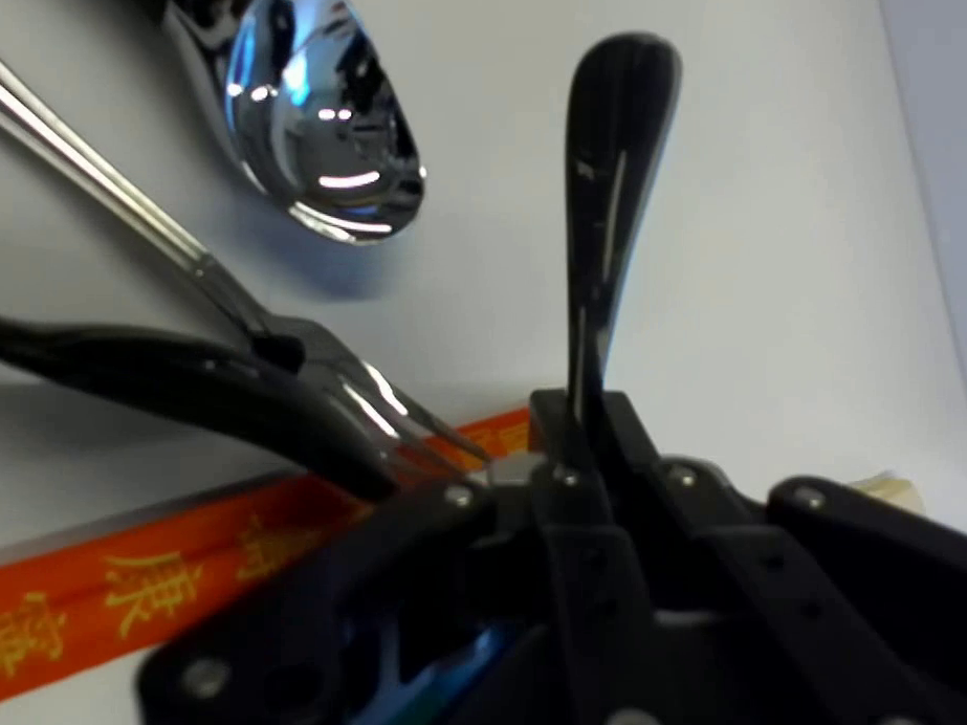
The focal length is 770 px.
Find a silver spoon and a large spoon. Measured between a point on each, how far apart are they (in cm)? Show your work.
Silver spoon: at (293, 91), depth: about 17.0 cm
Large spoon: at (624, 81), depth: about 13.5 cm
Gap across the image: about 6.5 cm
Depth gap = 17.0 - 13.5 = 3.5 cm
Distance = sqrt(gap across the image^2 + depth gap^2) = sqrt(6.5^2 + 3.5^2) = 7.4 cm
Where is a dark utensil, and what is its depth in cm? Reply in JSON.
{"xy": [159, 372], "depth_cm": 15.2}
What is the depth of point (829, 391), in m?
0.30
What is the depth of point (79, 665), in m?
0.17
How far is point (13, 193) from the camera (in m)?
0.17
